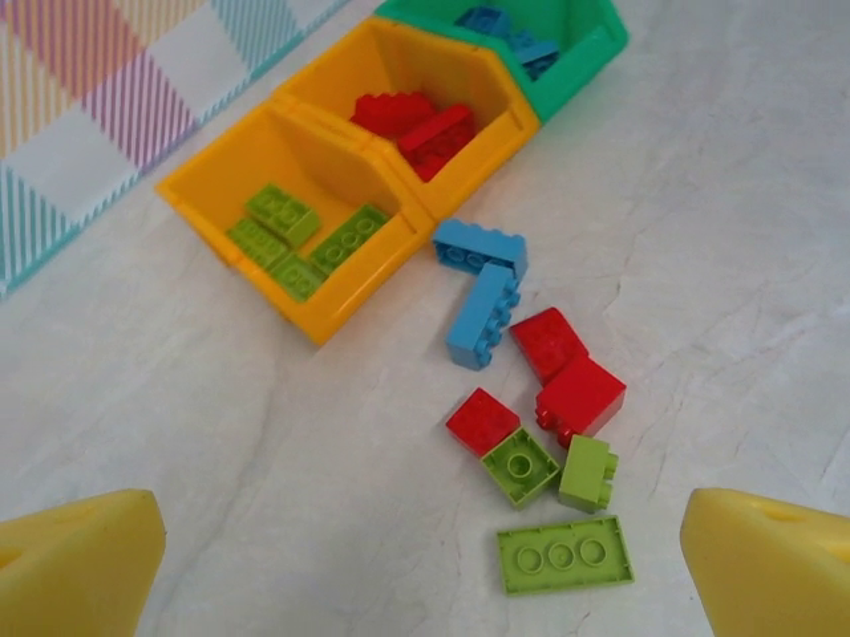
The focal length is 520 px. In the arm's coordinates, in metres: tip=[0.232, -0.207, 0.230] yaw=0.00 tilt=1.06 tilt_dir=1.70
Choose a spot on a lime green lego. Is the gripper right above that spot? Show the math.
Lime green lego: at (582, 554)
Spot straight below the gripper: (516, 614)
Gap right in the picture ≈ 0.037 m
Gap up in the picture ≈ 0.024 m
Picture right, in the arm's axes = (cos(yaw), sin(yaw)) = (cos(0.00), sin(0.00)) = (1.000, 0.000)
Picture up, in the arm's axes = (-sin(yaw), cos(yaw)) = (0.000, 1.000)
Move = gap right × picture right + gap up × picture up = 0.037 × (1.000, 0.000) + 0.024 × (0.000, 1.000) = (0.037, 0.024) m
Goal = tip + move = (0.232, -0.207) + (0.037, 0.024) = (0.269, -0.183) m
Distance to move = √(0.037² + 0.024²) = 0.044 m
Lined up (within 0.02 m)? 0.044 ≥ 0.02, so no
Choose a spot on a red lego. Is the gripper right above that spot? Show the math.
Red lego: at (550, 344)
Spot straight below the gripper: (516, 614)
Gap right in the picture ≈ 0.038 m
Gap up in the picture ≈ 0.141 m
Picture right, in the arm's axes = (cos(yaw), sin(yaw)) = (cos(0.00), sin(0.00)) = (1.000, 0.000)
Picture up, in the arm's axes = (-sin(yaw), cos(yaw)) = (0.000, 1.000)
Move = gap right × picture right + gap up × picture up = 0.038 × (1.000, 0.000) + 0.141 × (0.000, 1.000) = (0.038, 0.141) m
Goal = tip + move = (0.232, -0.207) + (0.038, 0.141) = (0.270, -0.066) m
Distance to move = √(0.038² + 0.141²) = 0.146 m
Lined up (within 0.02 m)? 0.146 ≥ 0.02, so no
